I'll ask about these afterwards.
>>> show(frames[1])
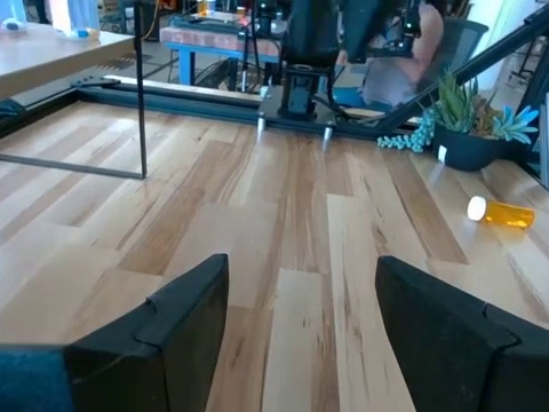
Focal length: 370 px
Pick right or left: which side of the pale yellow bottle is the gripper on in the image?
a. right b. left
b

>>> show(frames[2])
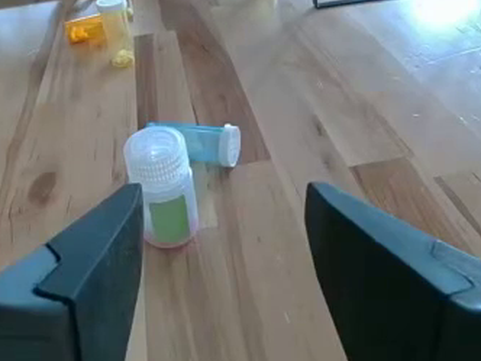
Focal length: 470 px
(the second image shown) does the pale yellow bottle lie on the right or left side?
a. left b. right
a

